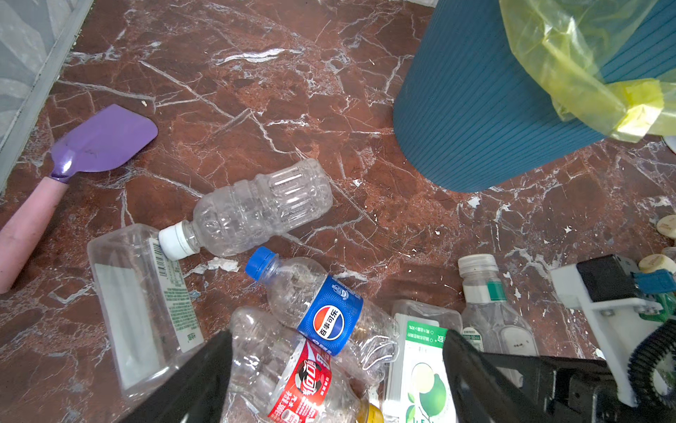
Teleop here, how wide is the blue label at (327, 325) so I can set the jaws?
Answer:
about 4.2 centimeters
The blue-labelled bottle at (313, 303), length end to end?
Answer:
about 15.6 centimeters
